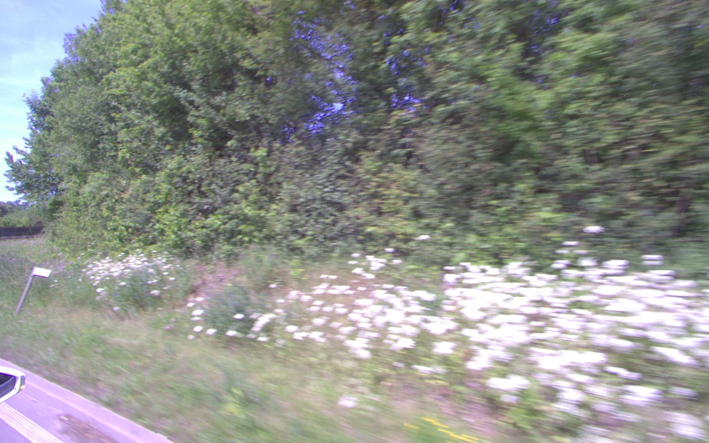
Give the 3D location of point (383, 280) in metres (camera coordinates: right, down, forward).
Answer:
(0.47, 0.91, 5.97)

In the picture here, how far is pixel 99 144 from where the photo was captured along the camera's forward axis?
1576 cm

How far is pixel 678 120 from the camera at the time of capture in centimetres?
426

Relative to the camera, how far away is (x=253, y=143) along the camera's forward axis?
955 cm

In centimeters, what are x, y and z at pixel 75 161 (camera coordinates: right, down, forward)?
(-1249, -257, 1682)

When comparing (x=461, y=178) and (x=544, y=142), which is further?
(x=461, y=178)

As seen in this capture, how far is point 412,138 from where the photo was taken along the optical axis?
244 inches

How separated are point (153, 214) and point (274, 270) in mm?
6374

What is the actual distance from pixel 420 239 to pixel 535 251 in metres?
1.73

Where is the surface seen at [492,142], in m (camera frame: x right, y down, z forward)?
(2.01, -1.10, 5.44)

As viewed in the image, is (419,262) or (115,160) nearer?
(419,262)

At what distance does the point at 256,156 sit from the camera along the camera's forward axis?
28.4 feet

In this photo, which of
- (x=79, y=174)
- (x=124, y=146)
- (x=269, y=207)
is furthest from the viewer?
(x=79, y=174)

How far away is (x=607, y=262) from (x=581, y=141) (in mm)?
1490

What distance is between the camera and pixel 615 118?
4.86 m

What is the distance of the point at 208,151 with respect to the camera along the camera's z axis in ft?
35.0

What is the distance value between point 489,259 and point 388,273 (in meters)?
1.61

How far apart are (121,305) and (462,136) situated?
21.9ft

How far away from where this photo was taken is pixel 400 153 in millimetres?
6571

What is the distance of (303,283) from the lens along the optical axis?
6.34 m

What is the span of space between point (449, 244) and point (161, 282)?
19.3ft

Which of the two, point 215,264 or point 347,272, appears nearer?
point 347,272

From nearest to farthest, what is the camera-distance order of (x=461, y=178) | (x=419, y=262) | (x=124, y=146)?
1. (x=461, y=178)
2. (x=419, y=262)
3. (x=124, y=146)
